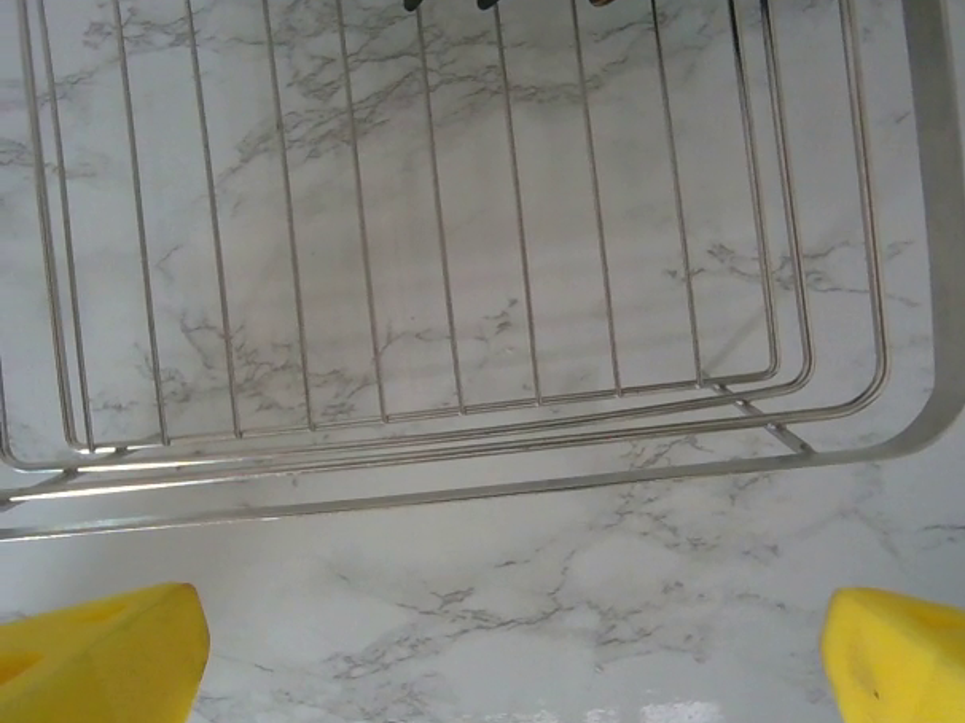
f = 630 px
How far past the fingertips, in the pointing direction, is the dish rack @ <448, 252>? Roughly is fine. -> 19 cm
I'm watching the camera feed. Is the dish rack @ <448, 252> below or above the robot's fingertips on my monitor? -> above
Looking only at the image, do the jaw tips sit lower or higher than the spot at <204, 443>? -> lower
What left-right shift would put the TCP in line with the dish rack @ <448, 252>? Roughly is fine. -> 3 cm left
